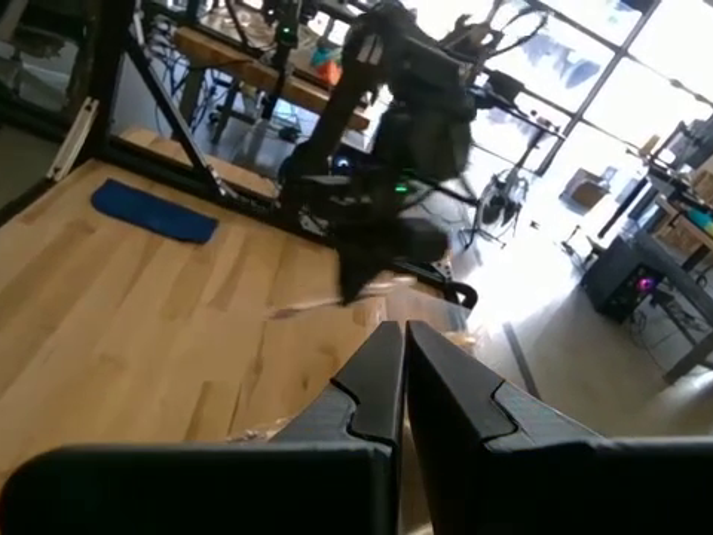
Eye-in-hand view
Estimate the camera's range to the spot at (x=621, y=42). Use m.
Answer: 4.459m
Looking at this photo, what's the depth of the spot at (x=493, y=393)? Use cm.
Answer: 7.1cm
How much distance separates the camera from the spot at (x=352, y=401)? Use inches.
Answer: 2.7in
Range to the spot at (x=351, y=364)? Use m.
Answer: 0.080m
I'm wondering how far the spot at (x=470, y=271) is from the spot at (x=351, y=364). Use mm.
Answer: 3260mm
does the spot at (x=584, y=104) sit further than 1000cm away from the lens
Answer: nope
